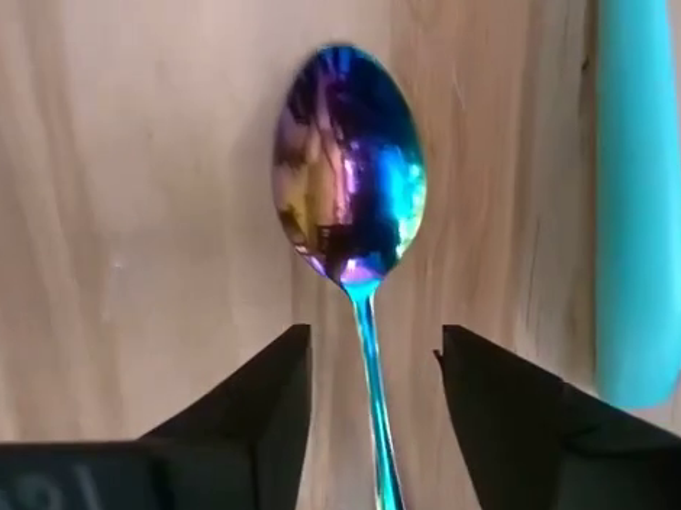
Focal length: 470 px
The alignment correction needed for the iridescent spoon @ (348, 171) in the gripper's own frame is 1 centimeter to the left and 4 centimeters up.
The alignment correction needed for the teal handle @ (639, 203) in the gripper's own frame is 6 centimeters to the right and 3 centimeters up.
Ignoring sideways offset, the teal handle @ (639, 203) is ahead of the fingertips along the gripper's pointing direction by 1 centimeter.
